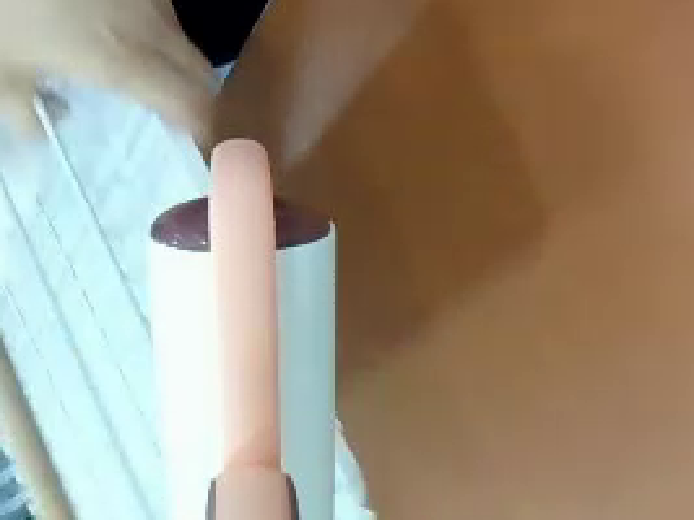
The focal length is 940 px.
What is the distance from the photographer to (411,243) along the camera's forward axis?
60.0cm

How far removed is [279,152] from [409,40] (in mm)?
159

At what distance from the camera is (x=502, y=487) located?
59.2 cm

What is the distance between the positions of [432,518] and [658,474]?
8.03 inches

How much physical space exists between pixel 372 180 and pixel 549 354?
16.4cm

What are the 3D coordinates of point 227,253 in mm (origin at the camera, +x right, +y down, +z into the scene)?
(-23, -1, 179)

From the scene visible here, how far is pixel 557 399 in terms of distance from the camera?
0.542 meters

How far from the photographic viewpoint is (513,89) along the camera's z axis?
0.509m

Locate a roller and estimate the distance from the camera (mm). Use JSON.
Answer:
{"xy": [240, 331], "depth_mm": 179}

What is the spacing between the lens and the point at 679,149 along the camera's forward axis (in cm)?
44.2

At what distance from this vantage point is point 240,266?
0.179 metres

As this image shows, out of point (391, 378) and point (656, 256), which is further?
point (391, 378)

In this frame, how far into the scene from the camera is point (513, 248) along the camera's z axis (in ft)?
1.764

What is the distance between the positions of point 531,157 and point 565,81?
50 mm

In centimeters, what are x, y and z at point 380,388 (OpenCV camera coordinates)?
(2.4, 9.0, 66.1)

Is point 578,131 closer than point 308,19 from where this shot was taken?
Yes

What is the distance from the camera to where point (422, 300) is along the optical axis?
1.989ft
